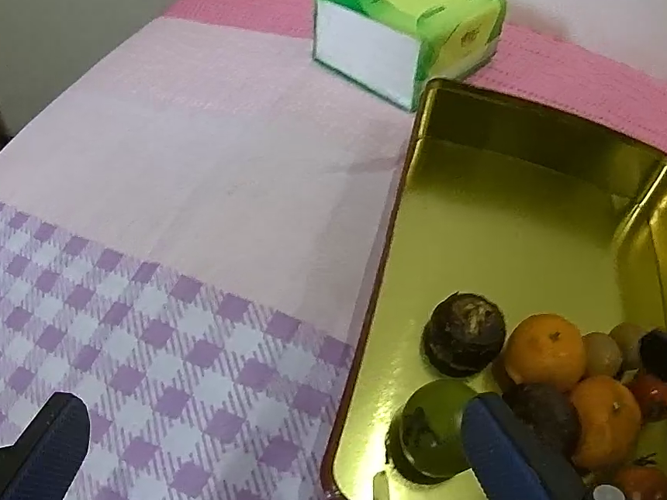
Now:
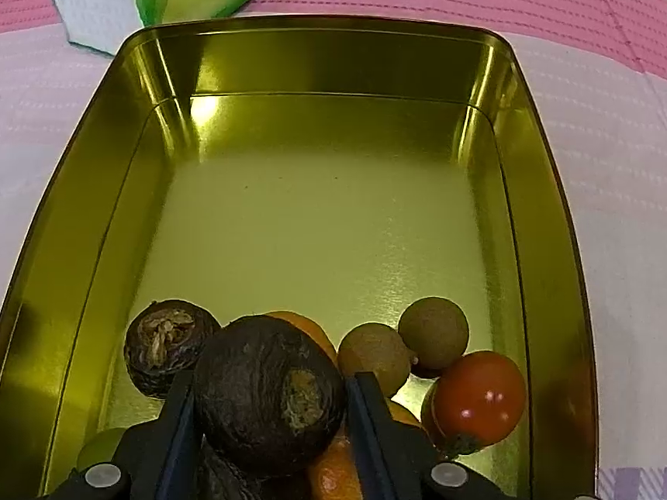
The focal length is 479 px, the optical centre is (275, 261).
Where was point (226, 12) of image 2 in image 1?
[462, 77]
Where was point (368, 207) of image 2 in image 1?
[578, 258]
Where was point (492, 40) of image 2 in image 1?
[666, 160]
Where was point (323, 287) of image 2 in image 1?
[555, 307]
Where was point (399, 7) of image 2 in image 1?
[580, 110]
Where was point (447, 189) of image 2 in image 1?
[623, 257]
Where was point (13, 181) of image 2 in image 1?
[283, 165]
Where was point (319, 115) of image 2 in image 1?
[541, 183]
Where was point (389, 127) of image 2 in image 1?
[587, 204]
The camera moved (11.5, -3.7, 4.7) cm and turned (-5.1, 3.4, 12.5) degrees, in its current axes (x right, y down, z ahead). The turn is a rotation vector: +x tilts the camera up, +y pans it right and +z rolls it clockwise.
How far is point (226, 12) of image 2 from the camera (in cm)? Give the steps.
Same point in image 1: (462, 77)
Lens distortion: too large to triangulate
Depth by eye ≈ 27.3 cm
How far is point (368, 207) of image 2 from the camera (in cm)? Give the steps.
Same point in image 1: (578, 258)
Lens distortion: too large to triangulate
Depth by eye ≈ 19.6 cm
